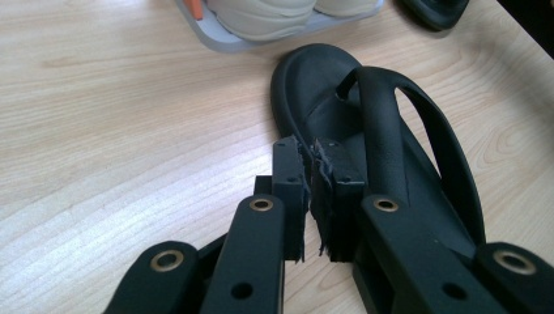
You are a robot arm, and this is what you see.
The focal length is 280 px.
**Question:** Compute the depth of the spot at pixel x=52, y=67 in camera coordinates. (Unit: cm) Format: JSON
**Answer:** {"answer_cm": 19.8}

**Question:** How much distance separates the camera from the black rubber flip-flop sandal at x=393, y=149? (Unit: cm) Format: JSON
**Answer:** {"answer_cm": 18.3}

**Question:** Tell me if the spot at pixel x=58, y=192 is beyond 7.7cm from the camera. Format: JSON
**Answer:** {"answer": true}

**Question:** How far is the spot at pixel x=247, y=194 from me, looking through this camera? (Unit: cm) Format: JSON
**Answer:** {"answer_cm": 20.2}

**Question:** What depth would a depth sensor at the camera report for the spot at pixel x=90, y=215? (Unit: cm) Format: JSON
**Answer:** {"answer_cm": 16.7}

